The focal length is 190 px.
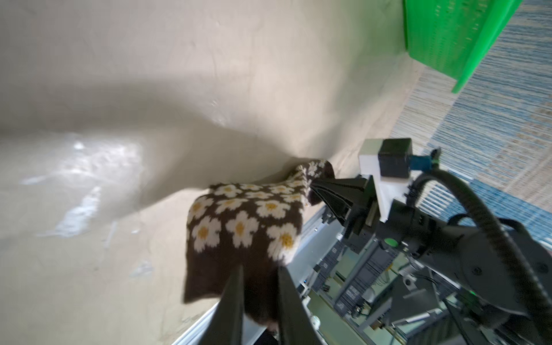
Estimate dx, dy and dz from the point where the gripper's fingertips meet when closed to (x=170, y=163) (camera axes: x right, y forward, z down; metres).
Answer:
(-0.059, 0.023, -0.053)

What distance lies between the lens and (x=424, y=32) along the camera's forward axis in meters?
0.250

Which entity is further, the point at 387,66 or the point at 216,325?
the point at 387,66

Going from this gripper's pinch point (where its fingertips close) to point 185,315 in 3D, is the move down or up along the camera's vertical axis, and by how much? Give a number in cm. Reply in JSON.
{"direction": "down", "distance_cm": 11.4}

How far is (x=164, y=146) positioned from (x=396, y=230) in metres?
0.271

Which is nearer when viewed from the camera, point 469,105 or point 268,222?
point 268,222

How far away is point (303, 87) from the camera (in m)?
0.173

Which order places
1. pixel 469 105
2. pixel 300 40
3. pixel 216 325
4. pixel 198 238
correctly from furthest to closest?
pixel 469 105
pixel 300 40
pixel 198 238
pixel 216 325

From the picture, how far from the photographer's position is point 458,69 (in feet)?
0.889

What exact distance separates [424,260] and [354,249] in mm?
78

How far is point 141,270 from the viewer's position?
0.145 metres

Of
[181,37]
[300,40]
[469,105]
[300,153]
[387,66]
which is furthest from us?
[469,105]

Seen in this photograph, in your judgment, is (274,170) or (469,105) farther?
(469,105)

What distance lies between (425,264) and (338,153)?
0.177 meters

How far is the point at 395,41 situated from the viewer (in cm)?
26.6

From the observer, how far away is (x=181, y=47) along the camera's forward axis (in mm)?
93

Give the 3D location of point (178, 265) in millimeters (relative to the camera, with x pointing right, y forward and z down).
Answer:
(-80, 173, 82)

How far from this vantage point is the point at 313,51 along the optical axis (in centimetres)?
15.9

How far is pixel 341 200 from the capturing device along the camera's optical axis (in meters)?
0.286

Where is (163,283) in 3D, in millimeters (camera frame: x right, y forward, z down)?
(-92, 171, 96)

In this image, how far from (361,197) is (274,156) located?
0.145m

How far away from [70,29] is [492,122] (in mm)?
802

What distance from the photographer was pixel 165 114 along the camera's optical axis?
10.3 cm

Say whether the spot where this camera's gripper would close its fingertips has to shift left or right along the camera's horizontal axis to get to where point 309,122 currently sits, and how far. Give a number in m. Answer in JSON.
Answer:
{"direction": "right", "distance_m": 0.045}

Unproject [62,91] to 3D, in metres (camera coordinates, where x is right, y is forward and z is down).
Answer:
(-0.078, 0.073, -0.027)

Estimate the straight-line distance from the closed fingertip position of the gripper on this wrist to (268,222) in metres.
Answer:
0.025
